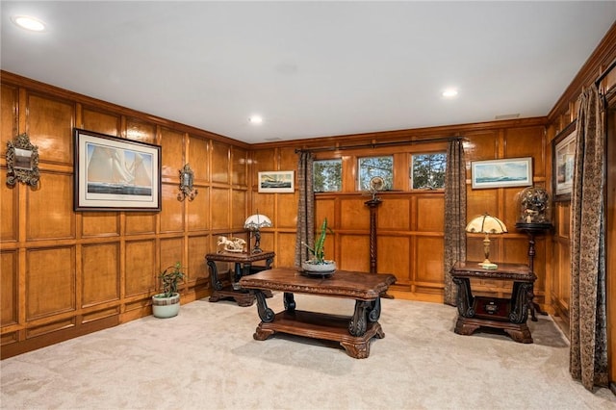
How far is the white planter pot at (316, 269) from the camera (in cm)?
368.6
